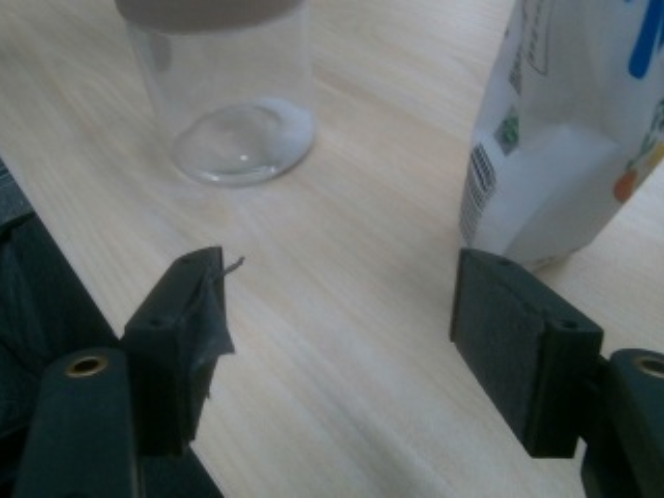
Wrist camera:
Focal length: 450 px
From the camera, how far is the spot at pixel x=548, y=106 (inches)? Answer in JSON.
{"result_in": 5.0}
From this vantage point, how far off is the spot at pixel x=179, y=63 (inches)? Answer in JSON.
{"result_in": 6.8}
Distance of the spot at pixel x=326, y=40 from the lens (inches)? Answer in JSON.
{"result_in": 12.5}
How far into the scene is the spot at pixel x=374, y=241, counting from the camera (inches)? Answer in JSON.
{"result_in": 7.8}
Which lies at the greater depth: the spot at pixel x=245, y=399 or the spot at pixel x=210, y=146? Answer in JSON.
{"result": "spot at pixel x=210, y=146"}
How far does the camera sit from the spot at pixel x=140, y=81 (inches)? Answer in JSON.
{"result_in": 11.4}
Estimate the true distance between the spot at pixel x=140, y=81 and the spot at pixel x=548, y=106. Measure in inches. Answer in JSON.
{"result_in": 10.2}
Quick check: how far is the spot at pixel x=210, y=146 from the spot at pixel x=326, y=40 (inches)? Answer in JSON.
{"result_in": 6.4}
